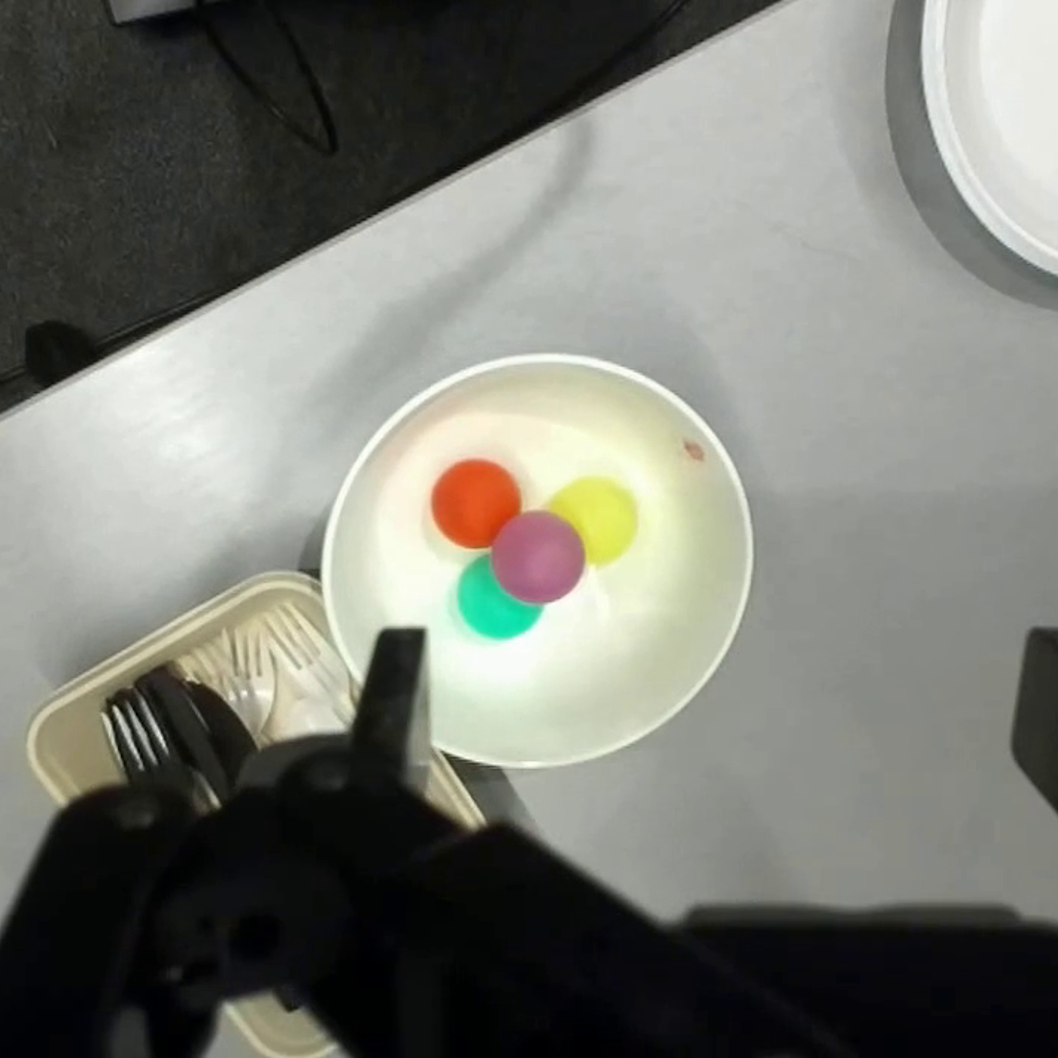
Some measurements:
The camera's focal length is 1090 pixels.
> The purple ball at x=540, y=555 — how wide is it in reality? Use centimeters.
4.0 centimeters
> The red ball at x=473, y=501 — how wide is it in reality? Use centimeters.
3.7 centimeters
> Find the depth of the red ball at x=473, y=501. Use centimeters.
48.4 centimeters
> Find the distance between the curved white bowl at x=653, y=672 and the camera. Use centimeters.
48.7 centimeters
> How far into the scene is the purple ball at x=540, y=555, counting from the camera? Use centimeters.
46.6 centimeters
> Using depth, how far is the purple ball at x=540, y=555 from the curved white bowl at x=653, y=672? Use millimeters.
77 millimeters
